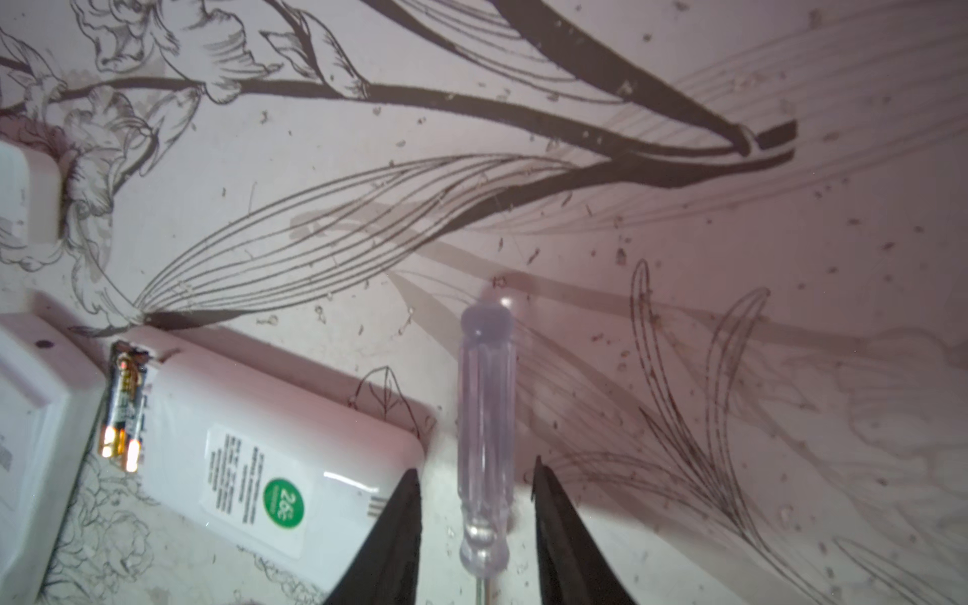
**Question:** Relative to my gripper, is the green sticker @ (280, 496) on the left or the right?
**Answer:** Left.

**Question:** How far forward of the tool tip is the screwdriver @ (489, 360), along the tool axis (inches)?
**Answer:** Approx. 0.9 inches.

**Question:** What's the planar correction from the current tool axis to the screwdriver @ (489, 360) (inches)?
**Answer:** 0.2 inches right and 1.0 inches up.

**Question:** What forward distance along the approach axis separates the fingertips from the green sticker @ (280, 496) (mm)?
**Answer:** Approx. 9 millimetres.

